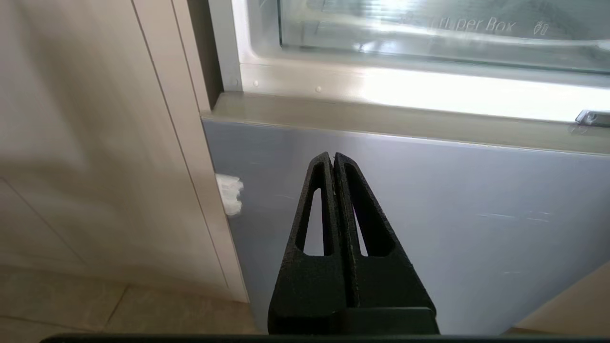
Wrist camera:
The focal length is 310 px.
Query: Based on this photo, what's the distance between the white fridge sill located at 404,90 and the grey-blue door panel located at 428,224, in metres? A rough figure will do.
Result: 0.21
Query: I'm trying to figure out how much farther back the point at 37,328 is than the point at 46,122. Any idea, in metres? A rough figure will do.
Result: 0.36
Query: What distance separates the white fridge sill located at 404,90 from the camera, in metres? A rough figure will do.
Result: 0.40
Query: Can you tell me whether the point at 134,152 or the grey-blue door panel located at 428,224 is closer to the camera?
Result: grey-blue door panel located at 428,224
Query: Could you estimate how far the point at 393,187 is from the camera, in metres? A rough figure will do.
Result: 0.42
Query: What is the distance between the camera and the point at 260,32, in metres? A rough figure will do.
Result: 0.39
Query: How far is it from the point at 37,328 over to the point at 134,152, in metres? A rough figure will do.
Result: 0.77
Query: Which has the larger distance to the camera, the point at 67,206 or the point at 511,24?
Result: point at 67,206
